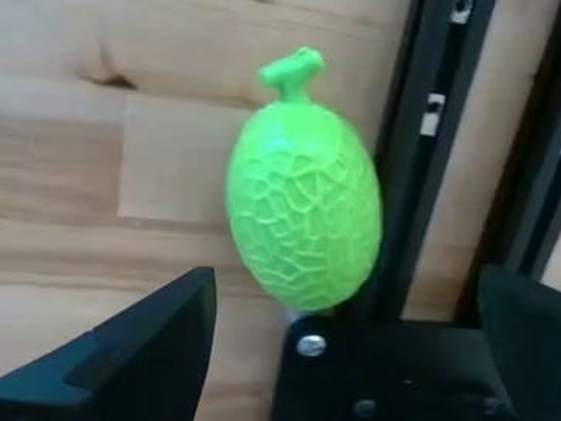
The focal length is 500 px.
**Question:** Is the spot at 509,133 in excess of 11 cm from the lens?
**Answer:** yes

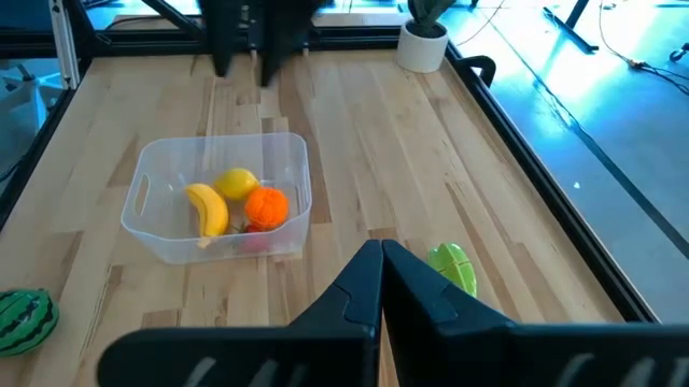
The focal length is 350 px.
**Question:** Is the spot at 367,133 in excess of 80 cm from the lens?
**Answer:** no

